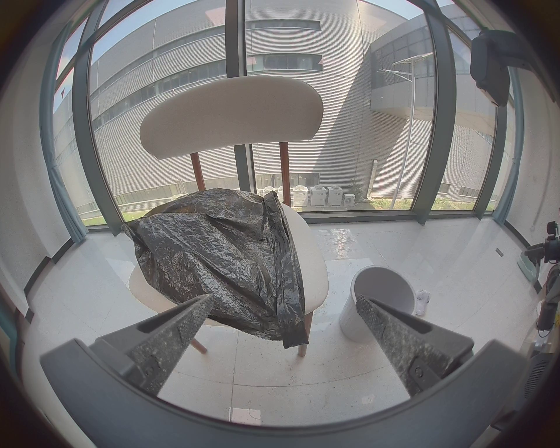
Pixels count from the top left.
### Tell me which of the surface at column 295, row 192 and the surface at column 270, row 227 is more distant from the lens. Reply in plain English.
Between the surface at column 295, row 192 and the surface at column 270, row 227, the greater distance from the camera belongs to the surface at column 295, row 192.

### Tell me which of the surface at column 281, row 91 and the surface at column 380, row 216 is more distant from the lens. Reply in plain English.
Between the surface at column 281, row 91 and the surface at column 380, row 216, the greater distance from the camera belongs to the surface at column 380, row 216.

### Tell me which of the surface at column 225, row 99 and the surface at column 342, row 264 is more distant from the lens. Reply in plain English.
Between the surface at column 225, row 99 and the surface at column 342, row 264, the greater distance from the camera belongs to the surface at column 342, row 264.

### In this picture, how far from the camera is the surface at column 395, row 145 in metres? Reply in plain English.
From where the picture was taken, the surface at column 395, row 145 is about 0.877 m away.

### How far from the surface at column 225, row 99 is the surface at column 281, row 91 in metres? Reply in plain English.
The segment joining the surface at column 281, row 91 and the surface at column 225, row 99 has a length of 0.131 m.

